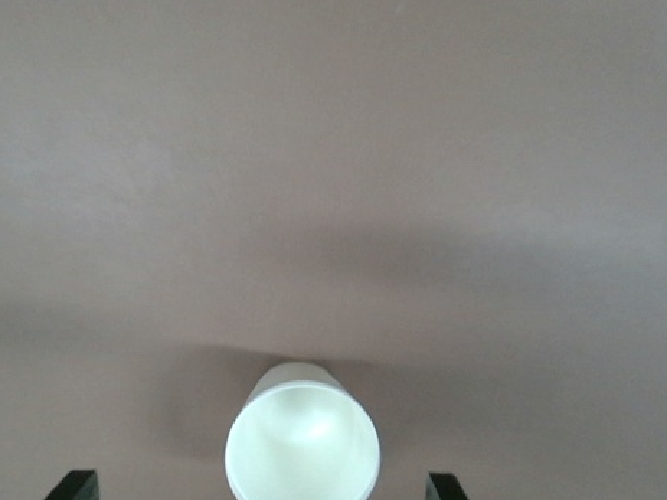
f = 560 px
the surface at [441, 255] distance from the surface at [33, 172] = 25 centimetres
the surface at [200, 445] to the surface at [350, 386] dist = 10 centimetres
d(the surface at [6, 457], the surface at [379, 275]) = 27 centimetres
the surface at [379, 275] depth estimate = 36 centimetres
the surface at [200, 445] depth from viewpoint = 35 centimetres
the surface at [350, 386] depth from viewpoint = 36 centimetres
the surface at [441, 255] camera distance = 36 centimetres
